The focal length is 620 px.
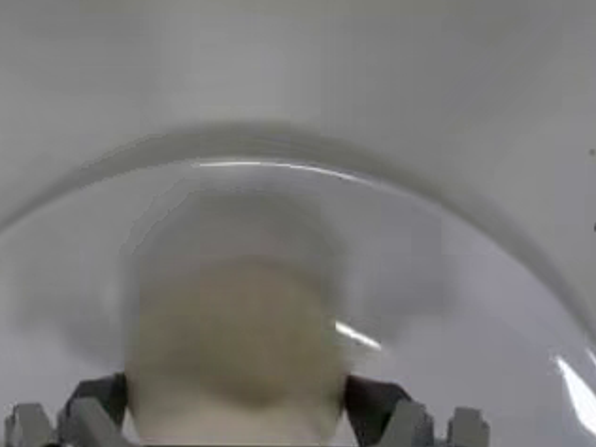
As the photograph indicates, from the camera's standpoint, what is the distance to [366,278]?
10.01 inches

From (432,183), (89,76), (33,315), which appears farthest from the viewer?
(432,183)

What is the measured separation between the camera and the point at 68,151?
0.803ft

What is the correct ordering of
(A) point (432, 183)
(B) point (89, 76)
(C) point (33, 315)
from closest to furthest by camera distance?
(C) point (33, 315), (B) point (89, 76), (A) point (432, 183)

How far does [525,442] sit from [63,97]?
0.237 metres

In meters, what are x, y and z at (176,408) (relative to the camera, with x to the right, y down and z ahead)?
(-0.044, 0.067, 0.218)

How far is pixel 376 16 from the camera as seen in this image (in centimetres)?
28.2

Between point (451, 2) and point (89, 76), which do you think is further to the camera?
point (451, 2)

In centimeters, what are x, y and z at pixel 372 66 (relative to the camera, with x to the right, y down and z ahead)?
(3.1, -6.8, 27.8)

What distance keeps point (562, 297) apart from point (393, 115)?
106 mm

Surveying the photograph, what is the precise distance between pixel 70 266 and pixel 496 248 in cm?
16.8

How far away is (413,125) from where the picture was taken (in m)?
0.278

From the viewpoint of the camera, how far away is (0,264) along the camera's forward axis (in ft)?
0.698

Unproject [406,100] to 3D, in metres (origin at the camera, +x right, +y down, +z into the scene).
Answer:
(0.046, -0.053, 0.279)

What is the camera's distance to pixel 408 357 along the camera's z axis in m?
0.258

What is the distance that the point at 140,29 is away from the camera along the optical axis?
25.9cm

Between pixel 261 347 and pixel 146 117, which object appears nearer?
pixel 261 347

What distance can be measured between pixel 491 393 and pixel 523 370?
0.016 metres

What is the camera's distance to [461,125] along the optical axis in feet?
0.929

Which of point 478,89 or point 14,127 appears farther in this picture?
point 478,89

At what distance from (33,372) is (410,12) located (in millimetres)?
221

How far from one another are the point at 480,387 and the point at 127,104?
0.186m

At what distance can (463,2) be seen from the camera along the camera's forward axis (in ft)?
0.958
